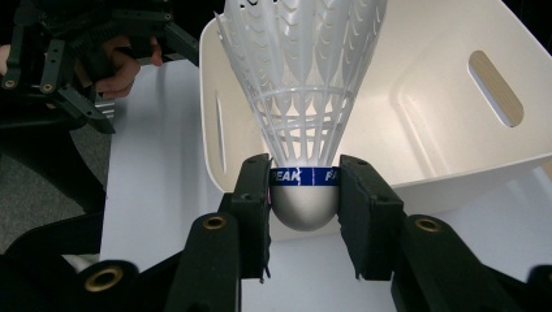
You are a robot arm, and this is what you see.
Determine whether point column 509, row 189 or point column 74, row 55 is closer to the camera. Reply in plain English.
From the camera's viewpoint, the closer of point column 509, row 189 and point column 74, row 55 is point column 74, row 55.

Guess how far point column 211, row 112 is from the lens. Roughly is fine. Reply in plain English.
Point column 211, row 112 sits 8 in from the camera.

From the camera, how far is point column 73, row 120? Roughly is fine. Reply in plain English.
In this image, the depth of point column 73, row 120 is roughly 12 in.

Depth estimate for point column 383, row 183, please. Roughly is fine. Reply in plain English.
Point column 383, row 183 lies at roughly 3 in from the camera.

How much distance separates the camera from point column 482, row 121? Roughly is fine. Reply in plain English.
The distance from the camera to point column 482, row 121 is 11 in.

